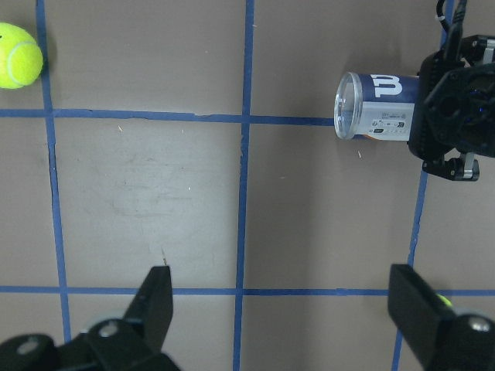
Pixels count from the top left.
Question: how far forward along the gripper's pointing direction is the can relative to the finger tips
A: 23.6 cm
B: 3.4 cm
C: 6.5 cm
D: 12.4 cm
Answer: A

Question: To get the tool pointing straight at the can, which way do I go and by how much?
A: 10.7 cm to the right and 7.0 cm down
B: 10.7 cm to the right and 7.0 cm up
C: 10.7 cm to the left and 7.0 cm down
D: 10.7 cm to the left and 7.0 cm up
Answer: B

